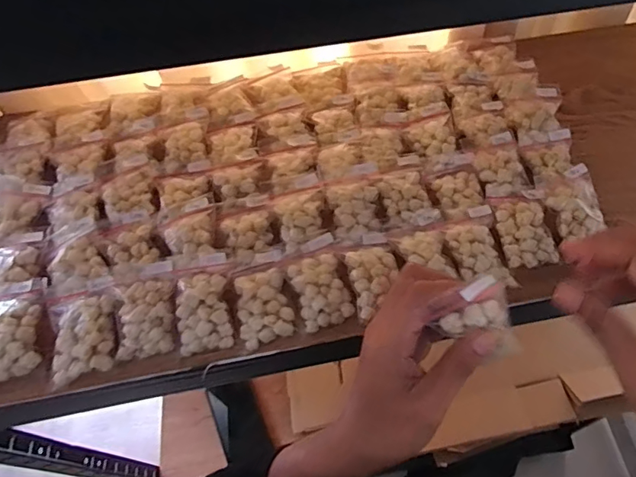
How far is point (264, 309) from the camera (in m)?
0.340
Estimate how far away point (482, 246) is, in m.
0.359
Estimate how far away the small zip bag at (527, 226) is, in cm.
38.0
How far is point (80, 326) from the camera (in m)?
0.329
